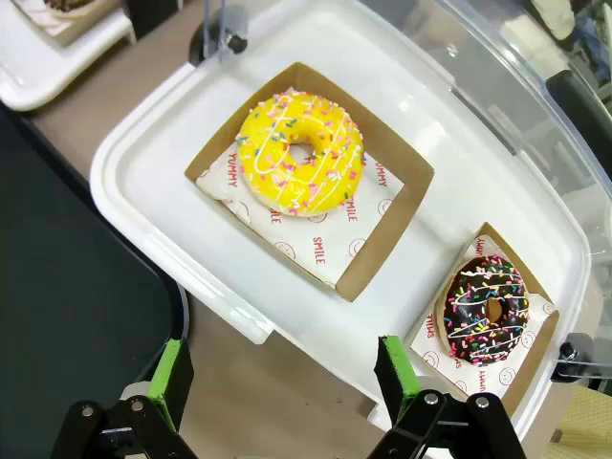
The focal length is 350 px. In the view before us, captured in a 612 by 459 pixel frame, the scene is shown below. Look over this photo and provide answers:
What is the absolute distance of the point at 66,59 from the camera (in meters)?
0.227

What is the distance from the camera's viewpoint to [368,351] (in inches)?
9.94

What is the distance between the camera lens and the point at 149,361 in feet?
0.726

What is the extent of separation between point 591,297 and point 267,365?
0.425 metres

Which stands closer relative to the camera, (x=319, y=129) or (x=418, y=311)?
(x=319, y=129)

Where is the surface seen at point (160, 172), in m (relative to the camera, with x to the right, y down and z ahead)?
(-0.107, -0.047, 0.234)

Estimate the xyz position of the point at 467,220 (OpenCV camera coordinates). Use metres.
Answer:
(0.149, -0.015, 0.296)

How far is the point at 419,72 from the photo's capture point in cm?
30.9

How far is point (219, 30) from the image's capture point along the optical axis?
20.6cm

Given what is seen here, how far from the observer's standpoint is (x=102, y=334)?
216 mm

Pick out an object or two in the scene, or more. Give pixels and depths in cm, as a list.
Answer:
- dark sprinkled donut (489,310): 24.5 cm

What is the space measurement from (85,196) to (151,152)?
0.062 meters

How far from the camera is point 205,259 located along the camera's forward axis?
23.3 cm

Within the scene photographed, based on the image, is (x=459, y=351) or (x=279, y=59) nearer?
(x=459, y=351)

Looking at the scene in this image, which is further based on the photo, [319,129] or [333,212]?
[333,212]

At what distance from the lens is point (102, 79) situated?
0.243 m

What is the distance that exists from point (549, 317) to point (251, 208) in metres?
0.299

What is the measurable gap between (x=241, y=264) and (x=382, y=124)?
0.150 metres
